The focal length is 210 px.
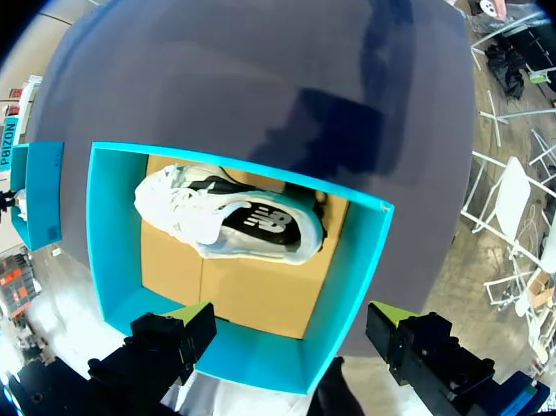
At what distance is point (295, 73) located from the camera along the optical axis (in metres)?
0.295

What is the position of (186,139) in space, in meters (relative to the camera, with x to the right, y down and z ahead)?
(-0.155, -0.118, 0.324)

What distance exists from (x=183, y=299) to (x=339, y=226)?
323 millimetres

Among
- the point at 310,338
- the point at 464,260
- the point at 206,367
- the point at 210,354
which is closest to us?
the point at 206,367

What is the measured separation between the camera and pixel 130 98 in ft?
1.053

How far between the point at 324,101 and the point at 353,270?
25.2 cm

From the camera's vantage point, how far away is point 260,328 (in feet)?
1.165

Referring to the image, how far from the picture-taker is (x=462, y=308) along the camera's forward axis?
43.22 inches

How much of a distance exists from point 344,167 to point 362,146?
0.046m

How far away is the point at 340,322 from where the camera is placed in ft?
0.698

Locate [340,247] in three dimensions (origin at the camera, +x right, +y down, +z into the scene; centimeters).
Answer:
(9.2, 5.8, 30.1)

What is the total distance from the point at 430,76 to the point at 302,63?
0.816 ft

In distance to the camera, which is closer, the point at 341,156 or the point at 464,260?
the point at 341,156

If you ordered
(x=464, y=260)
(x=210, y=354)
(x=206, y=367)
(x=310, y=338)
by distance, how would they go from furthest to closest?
(x=464, y=260) > (x=310, y=338) > (x=210, y=354) > (x=206, y=367)

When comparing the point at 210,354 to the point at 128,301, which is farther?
the point at 128,301

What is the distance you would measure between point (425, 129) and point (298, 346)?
0.459 m

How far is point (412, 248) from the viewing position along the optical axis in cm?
31.8

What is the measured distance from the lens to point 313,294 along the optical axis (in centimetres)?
33.9

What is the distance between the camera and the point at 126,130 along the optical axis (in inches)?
13.04

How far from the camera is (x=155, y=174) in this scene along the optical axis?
0.891 ft

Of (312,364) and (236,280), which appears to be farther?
(236,280)

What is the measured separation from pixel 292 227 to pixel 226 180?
11.0 cm

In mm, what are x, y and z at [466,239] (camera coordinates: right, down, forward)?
(1300, 189, 1024)
